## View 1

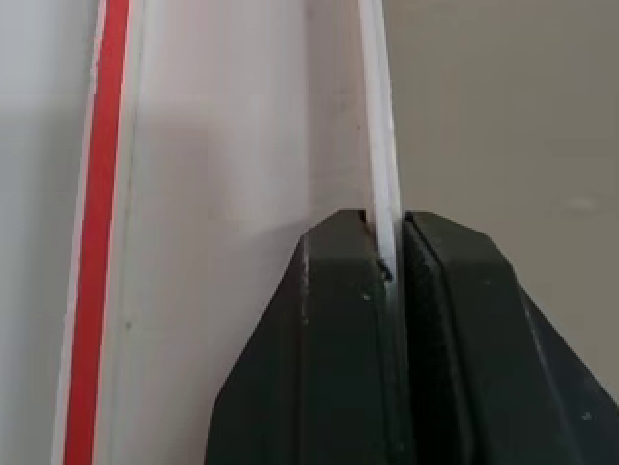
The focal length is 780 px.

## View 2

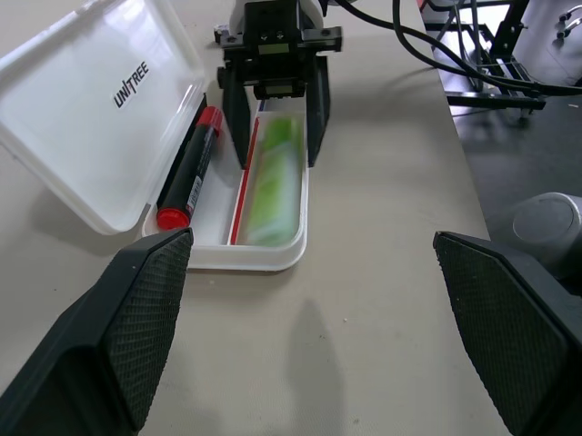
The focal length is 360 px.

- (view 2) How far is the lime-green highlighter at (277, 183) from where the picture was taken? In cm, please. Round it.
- 21 centimeters.
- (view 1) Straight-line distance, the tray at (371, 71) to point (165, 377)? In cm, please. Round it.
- Around 5 centimeters.
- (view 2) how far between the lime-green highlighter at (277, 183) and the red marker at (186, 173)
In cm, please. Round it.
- 5 centimeters
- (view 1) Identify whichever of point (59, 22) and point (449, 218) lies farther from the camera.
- It would be point (59, 22).
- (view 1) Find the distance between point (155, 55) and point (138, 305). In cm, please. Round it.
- Somewhere around 4 centimeters.
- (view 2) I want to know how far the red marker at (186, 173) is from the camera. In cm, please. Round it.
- 20 centimeters from the camera.
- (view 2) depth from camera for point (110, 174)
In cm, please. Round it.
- Maybe 17 centimeters.
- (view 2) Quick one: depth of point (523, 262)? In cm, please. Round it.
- I'd estimate 7 centimeters.
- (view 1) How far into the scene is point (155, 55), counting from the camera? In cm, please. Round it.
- Somewhere near 12 centimeters.
